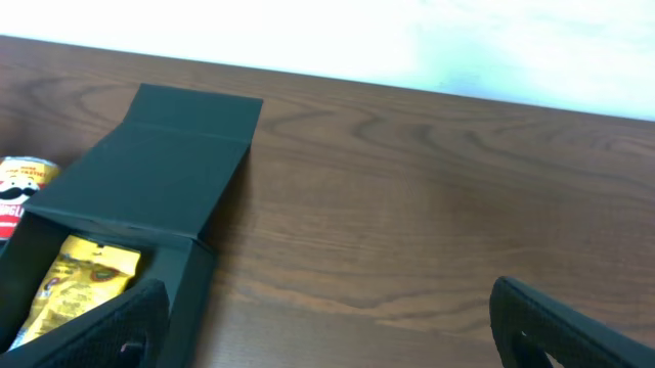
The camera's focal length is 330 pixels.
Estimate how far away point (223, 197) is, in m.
0.453
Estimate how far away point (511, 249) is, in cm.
42.6
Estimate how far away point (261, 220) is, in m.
0.440
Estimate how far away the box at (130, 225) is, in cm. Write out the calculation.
True size ≈ 20.7 cm
Edge pixels: (31, 198), (210, 247)
Size in pixels = √((210 − 31)² + (247 − 198)²) = 186 px
Depth = focal length × true size ÷ size in pixels = 330 × 20.7 ÷ 186 = 36.7 cm
